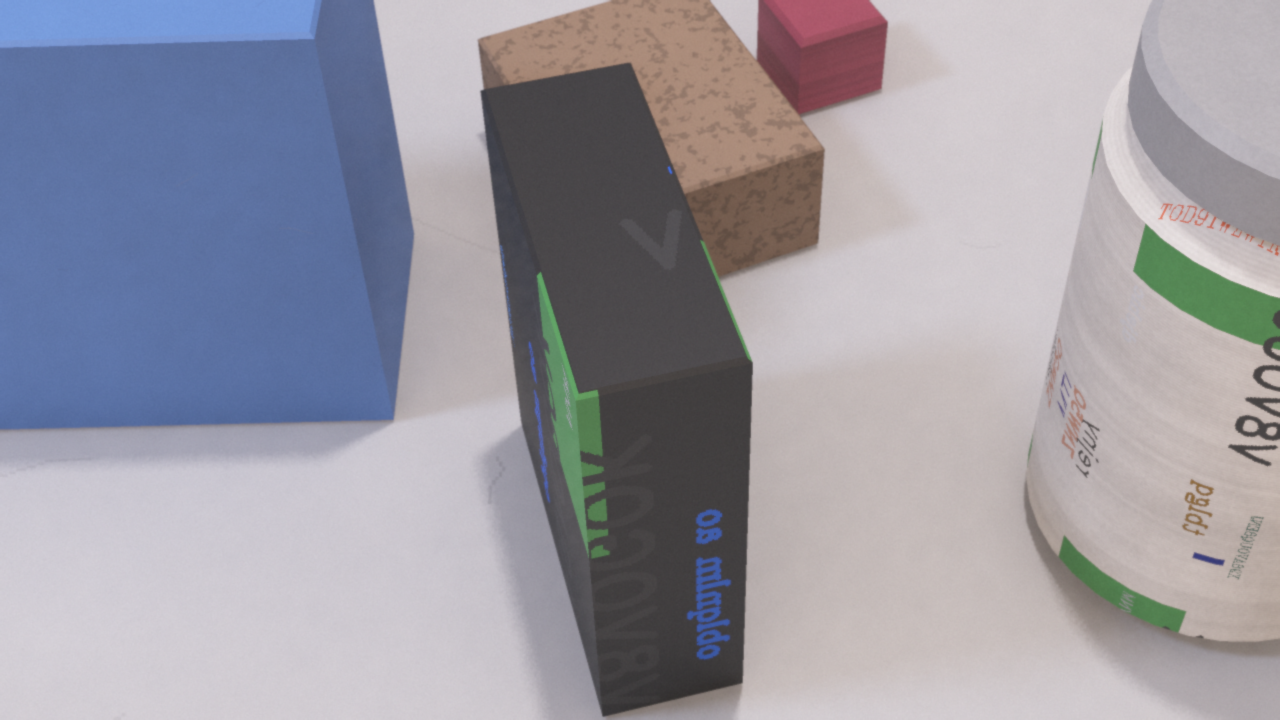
From the viewpoint of this photo, the surface at (704, 186) is 0.354 m away.
In camera coordinates, the surface at (577, 168) has a depth of 0.271 m.
Of the block at (821, 49) and the box at (624, 383), the more remote from the camera is the block.
Depth comparison of the surface at (607, 67) and the surface at (780, 151): the farther is the surface at (780, 151).
